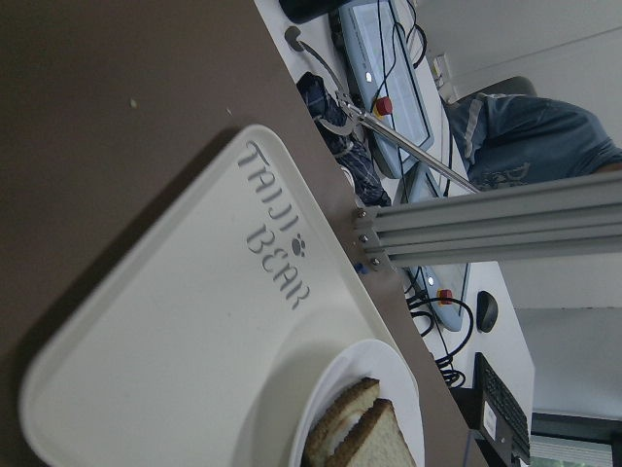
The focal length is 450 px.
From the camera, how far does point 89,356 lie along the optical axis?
9.55 inches

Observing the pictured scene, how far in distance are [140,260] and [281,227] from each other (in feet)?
0.459

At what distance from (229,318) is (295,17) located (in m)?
0.467

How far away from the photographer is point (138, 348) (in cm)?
26.6

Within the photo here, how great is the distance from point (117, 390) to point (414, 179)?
0.701 m

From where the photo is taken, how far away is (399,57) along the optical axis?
33.66 inches

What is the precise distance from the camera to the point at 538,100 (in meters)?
1.368

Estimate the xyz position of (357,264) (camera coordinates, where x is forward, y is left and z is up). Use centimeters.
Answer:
(47.7, -4.8, -2.9)

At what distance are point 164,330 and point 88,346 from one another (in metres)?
0.049

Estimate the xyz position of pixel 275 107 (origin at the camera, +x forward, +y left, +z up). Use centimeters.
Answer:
(40.3, 3.2, 11.5)

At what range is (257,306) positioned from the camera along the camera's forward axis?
35.3 cm

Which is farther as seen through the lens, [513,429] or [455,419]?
[513,429]

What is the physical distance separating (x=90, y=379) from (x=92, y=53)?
7.35 inches

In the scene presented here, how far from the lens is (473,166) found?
4.682 feet

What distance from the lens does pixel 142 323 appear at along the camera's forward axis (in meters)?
0.270

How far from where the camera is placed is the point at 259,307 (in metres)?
0.355

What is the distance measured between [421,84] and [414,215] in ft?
2.083

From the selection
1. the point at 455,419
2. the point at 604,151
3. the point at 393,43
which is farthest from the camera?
the point at 604,151

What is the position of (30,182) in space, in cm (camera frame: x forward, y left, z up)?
(22.9, 14.3, 2.7)

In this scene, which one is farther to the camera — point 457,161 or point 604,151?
point 604,151

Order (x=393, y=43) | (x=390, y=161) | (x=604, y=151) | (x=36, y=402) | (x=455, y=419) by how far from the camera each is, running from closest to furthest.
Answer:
(x=36, y=402) < (x=455, y=419) < (x=390, y=161) < (x=393, y=43) < (x=604, y=151)

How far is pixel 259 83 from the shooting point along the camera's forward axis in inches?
15.31

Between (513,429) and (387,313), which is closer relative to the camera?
(387,313)
